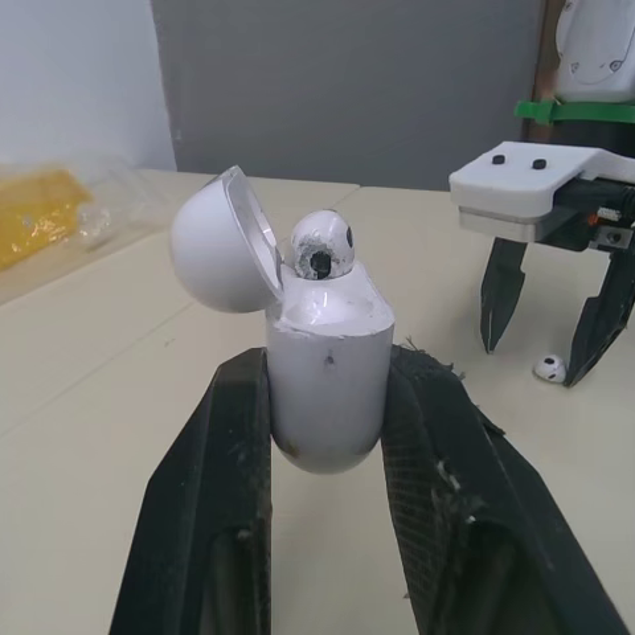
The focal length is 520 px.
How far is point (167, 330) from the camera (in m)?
0.374
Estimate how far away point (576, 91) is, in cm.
23.4
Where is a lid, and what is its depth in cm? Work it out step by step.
Location: (225, 258)
Opposite edges: (197, 194), (251, 310)
Size in pixels = √((251 − 197)² + (310 − 194)²) = 128 px
True size ≈ 2.0 cm
Depth = focal length × true size / size in pixels = 520 × 2.0 / 128 = 8.1 cm
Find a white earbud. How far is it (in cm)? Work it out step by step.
Location: (323, 238)
Opposite edges: (322, 211), (322, 278)
Size in pixels = 278 − 211 = 67 px
True size ≈ 1.1 cm
Depth = focal length × true size / size in pixels = 520 × 1.1 / 67 = 8.5 cm
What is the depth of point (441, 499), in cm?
6.2
